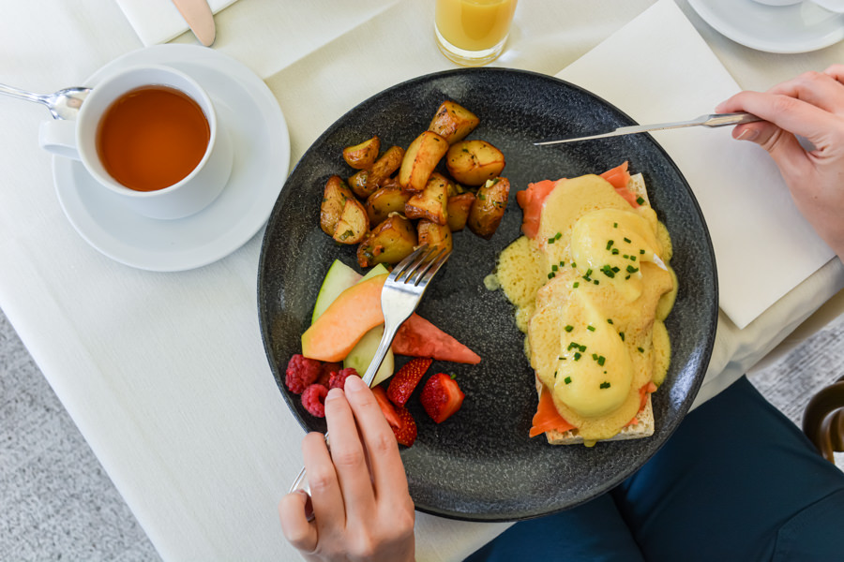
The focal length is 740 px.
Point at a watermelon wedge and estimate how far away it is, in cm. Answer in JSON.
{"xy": [430, 343], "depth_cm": 47.0}
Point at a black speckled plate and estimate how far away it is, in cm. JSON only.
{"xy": [479, 316], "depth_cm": 48.4}
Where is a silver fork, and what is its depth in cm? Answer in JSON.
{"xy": [395, 312], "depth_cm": 45.3}
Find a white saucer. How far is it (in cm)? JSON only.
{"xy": [227, 208], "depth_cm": 47.0}
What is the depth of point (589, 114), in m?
0.49
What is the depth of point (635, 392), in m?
0.46
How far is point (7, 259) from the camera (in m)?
0.48
